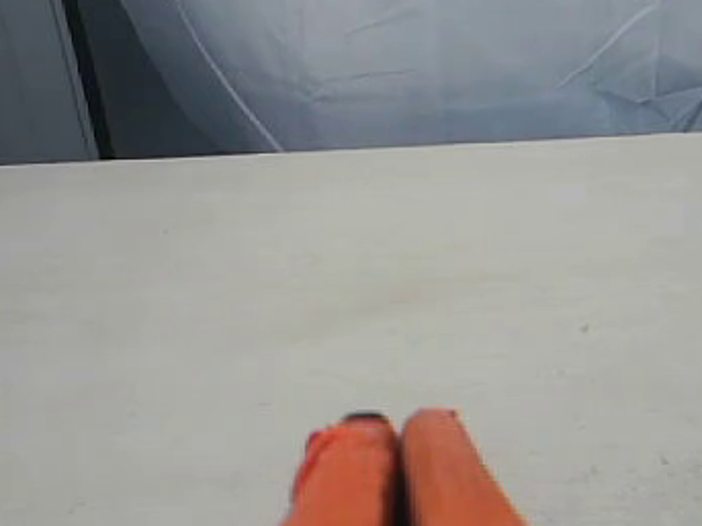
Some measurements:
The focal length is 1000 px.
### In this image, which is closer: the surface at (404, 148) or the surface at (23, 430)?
The surface at (23, 430).

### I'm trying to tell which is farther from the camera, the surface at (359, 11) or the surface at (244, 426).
The surface at (359, 11).

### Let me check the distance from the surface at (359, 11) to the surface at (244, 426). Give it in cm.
~35.6 cm.

